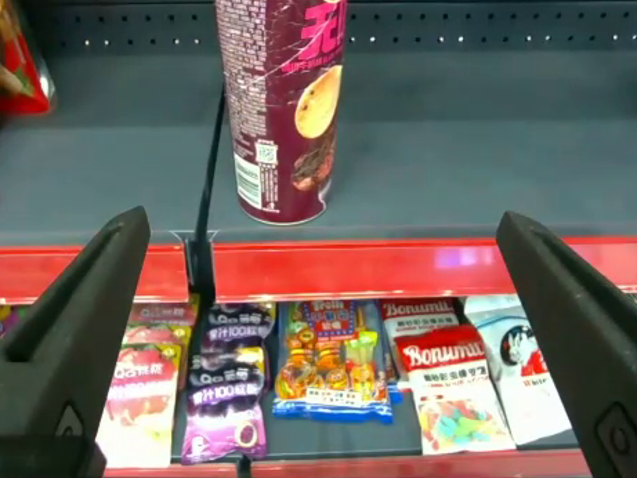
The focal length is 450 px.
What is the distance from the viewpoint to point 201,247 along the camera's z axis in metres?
0.295

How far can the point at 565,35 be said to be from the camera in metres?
0.499

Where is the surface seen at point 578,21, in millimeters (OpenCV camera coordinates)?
(275, -232, 496)

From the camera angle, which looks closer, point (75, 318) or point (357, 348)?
point (75, 318)

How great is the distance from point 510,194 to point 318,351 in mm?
392

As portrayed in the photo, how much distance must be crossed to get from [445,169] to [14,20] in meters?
0.375

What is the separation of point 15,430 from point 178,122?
35.6 cm

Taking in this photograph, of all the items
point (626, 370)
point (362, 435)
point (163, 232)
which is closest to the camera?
point (626, 370)

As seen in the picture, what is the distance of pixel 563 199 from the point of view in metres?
0.337

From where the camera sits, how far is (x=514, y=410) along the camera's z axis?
2.134ft

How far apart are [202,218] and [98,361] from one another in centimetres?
23.0

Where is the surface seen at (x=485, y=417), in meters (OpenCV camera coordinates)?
(0.234, 0.253, 0.646)

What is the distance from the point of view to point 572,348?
3.74 inches

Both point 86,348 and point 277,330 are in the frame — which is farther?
point 277,330

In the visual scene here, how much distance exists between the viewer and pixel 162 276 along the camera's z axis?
282 mm

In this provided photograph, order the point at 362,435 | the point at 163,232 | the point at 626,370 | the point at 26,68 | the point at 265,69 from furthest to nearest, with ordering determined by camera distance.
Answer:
1. the point at 362,435
2. the point at 26,68
3. the point at 163,232
4. the point at 265,69
5. the point at 626,370

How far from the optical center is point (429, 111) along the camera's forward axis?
1.360 feet

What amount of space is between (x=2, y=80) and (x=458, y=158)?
1.270 ft

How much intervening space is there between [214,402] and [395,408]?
252 mm

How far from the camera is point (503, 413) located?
25.78 inches

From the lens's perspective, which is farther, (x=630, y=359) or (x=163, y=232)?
(x=163, y=232)

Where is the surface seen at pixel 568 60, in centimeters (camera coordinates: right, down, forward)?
(26.3, -18.9, 49.2)

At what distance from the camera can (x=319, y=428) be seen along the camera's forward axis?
1.962 feet
